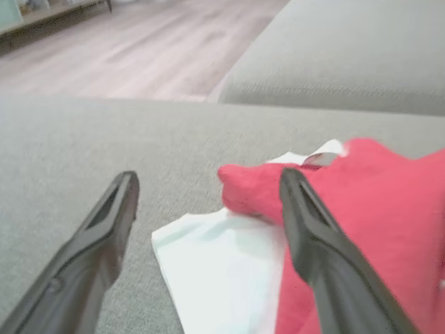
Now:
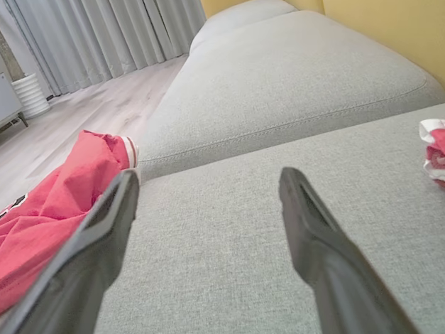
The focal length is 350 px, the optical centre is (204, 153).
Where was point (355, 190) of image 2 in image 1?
out of view
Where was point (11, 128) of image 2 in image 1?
[95, 9]
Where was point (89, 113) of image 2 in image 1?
[174, 16]
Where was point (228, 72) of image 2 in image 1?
[359, 14]
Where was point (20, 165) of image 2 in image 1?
[98, 48]
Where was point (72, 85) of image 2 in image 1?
out of view
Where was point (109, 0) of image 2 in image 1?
out of view
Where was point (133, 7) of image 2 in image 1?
out of view
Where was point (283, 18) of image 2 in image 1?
out of view
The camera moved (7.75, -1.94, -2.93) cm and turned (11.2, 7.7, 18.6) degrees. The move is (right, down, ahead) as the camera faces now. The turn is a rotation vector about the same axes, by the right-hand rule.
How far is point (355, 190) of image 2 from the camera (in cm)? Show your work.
Same point in image 1: out of view, so can't triangulate
Depth by eye ≈ 28.5 cm
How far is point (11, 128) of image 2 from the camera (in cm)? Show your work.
Same point in image 1: (95, 9)
Lens distortion: small
Corrected for the turn = (95, 9) rotated by (-11.2, -7.7, -18.6) degrees = (18, 126)
Shift in x = 18 - 11 = 7 px, too small to triangulate
Depth by eye ≈ 308.2 cm
